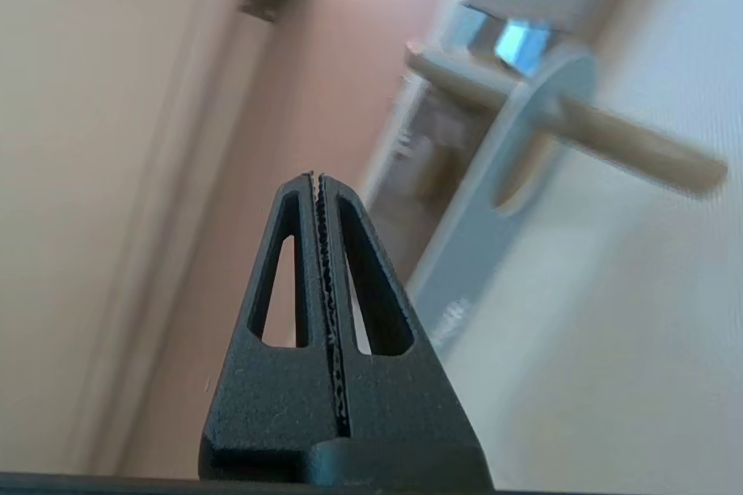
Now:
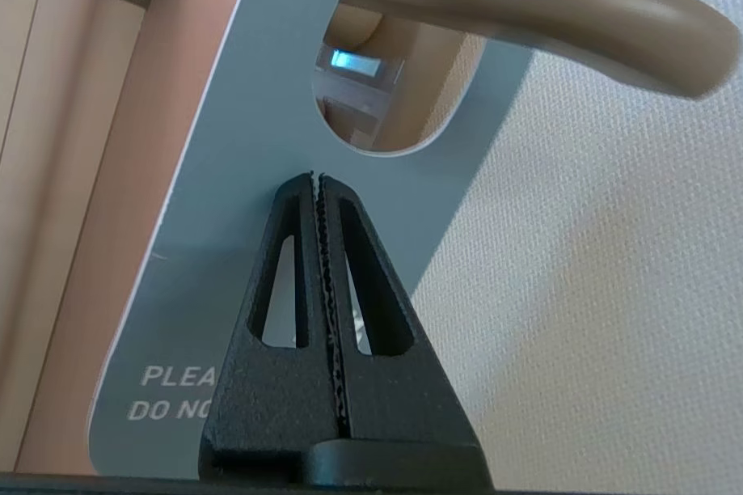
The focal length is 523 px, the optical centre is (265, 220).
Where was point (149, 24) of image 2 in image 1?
[276, 37]
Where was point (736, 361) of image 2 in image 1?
[732, 356]
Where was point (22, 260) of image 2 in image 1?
[159, 233]
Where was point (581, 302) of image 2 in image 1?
[632, 309]
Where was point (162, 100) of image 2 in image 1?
[289, 107]
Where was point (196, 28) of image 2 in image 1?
[323, 49]
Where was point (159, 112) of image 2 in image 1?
[286, 116]
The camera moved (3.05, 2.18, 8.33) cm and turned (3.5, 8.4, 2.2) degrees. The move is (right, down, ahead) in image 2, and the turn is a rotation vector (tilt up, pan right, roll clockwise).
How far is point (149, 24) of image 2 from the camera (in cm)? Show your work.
Same point in image 1: (276, 37)
Lens distortion: small
Without the rotation = (276, 37) rotated by (-3.5, -8.4, -2.2) degrees = (193, 72)
Parallax in y = 72 - 24 = 48 px
Pixels from centre = 72 - 220 = -148 px
Depth = (focal length · move down - pixels from centre · move ahead) / parallax = (523 · 2.18 - (-148) · 8.33) / 48 = (1140.14 - (-1232.84)) / 48 = 2372.98 / 48 = 49.4 cm
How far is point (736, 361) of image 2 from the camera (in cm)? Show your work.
Same point in image 1: (732, 356)
Lens distortion: small
Without the rotation = (732, 356) rotated by (-3.5, -8.4, -2.2) degrees = (620, 359)
Parallax in x = 620 - 736 = -116 px
Pixels from centre = 620 - 265 = 355 px
Depth = (focal length · move right - pixels from centre · move ahead) / parallax = (523 · 3.05 - 355 · 8.33) / (-116) = (1595.15 - 2957.15) / (-116) = -1362 / (-116) = 11.7 cm
